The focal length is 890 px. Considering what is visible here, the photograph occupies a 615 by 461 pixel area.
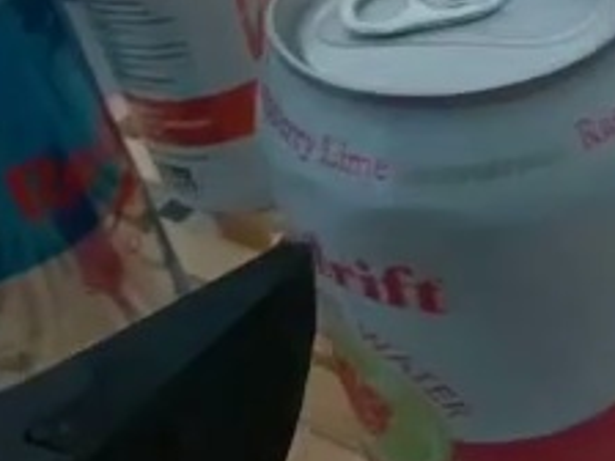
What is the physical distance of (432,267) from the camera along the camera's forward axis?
0.119 meters

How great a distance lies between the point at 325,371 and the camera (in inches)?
9.25

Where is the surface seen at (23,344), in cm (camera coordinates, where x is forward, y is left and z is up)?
(19.9, 5.5, -2.2)

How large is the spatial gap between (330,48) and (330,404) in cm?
12.4

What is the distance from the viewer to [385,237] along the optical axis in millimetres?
119

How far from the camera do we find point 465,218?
0.372ft

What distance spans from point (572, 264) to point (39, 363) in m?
0.125

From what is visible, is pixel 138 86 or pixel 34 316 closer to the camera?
pixel 34 316

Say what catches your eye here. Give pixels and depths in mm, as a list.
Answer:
- red-and-white can (484, 212): 112 mm

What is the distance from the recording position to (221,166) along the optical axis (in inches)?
10.59

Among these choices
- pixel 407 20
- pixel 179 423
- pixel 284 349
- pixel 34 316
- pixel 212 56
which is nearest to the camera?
pixel 179 423

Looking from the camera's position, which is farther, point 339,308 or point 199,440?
point 339,308

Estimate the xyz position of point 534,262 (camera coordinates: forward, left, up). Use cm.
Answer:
(11.7, -3.0, -0.4)

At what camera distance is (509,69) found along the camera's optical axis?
0.110 metres

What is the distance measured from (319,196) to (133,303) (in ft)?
0.319

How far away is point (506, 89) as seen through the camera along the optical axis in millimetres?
106

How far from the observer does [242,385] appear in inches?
3.46

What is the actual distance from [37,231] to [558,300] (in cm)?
10.6
